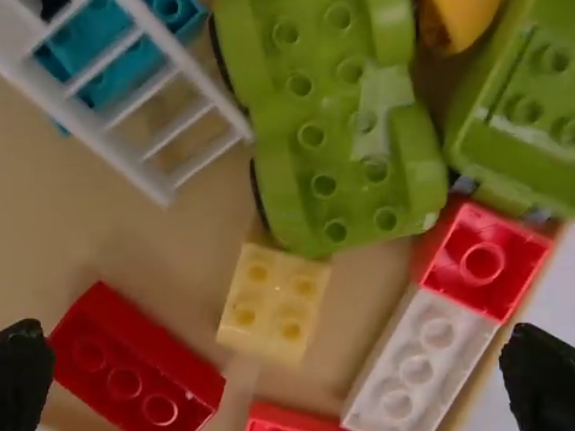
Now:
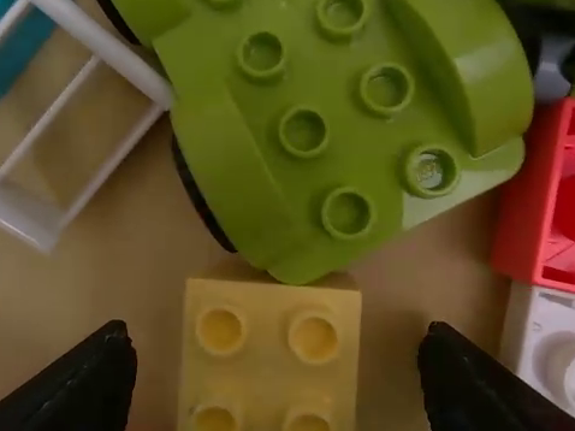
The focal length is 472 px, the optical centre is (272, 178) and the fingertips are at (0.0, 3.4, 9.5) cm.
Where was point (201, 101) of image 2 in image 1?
[271, 151]
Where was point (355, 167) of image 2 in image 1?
[346, 208]
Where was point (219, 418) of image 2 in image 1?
[246, 313]
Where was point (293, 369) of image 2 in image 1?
[288, 298]
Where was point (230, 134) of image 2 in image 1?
[284, 174]
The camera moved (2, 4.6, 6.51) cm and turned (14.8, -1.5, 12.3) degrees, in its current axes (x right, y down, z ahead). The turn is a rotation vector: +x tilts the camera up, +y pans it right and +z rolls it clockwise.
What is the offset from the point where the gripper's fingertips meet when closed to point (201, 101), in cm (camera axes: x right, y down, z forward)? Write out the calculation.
In image 1: (271, 151)
Lens distortion: small
Corrected for the turn = (271, 151) rotated by (-14.8, 1.5, -12.3) degrees = (291, 273)
Shift in y = 273 − 101 = 172 px
Pixels from centre = 273 − 178 = 95 px
Depth = (focal length × move down − pixels from centre × move ahead) ÷ shift = (472 × 4.6 − 95 × 6.51) ÷ 172 = (2171.2 − 618.45) ÷ 172 = 1552.75 ÷ 172 = 9.0 cm
Right of the camera = (x − centre x) × depth ÷ focal length = (201 − 272) × 9.0 ÷ 472 = -1.4 cm
Down from the camera = (y − centre y) × depth ÷ focal length = (101 − 178) × 9.0 ÷ 472 = -1.5 cm
From the fingertips = (right, down, depth) − fingertips = (-1.4, -1.5, 9.0) − (0.0, 3.4, 9.5) = (-1.4, -4.9, -0.5) cm
If I closed now, would that point be between the fingertips? no
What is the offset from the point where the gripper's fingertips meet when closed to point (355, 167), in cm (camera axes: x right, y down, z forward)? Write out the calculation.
In image 1: (346, 208)
Lens distortion: small
Corrected for the turn = (346, 208) rotated by (-14.8, 1.5, -12.3) degrees = (381, 316)
Shift in y = 316 − 167 = 149 px
Pixels from centre = 316 − 178 = 138 px
Depth = (focal length × move down − pixels from centre × move ahead) ÷ shift = (472 × 4.6 − 138 × 6.51) ÷ 149 = (2171.2 − 898.38) ÷ 149 = 1272.82 ÷ 149 = 8.5 cm
Right of the camera = (x − centre x) × depth ÷ focal length = (355 − 272) × 8.5 ÷ 472 = 1.5 cm
Down from the camera = (y − centre y) × depth ÷ focal length = (167 − 178) × 8.5 ÷ 472 = -0.2 cm
From the fingertips = (right, down, depth) − fingertips = (1.5, -0.2, 8.5) − (0.0, 3.4, 9.5) = (1.5, -3.6, -1.0) cm
If I closed now, would that point be between the fingertips? no
